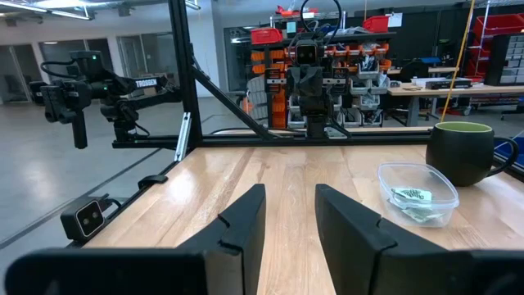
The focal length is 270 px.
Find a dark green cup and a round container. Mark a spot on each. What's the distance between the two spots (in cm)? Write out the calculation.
Dark green cup: at (461, 146), depth ≈ 44.6 cm
Round container: at (403, 175), depth ≈ 52.7 cm
Offset across the image ≈ 8.1 cm
Depth offset = 52.7 - 44.6 = 8.1 cm
Straight-line distance = √(offset across the image² + depth offset²) = √(8.1² + 8.1²) = 11.5 cm
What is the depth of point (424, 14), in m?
3.314
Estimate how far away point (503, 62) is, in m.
1.860
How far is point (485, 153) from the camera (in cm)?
44.4
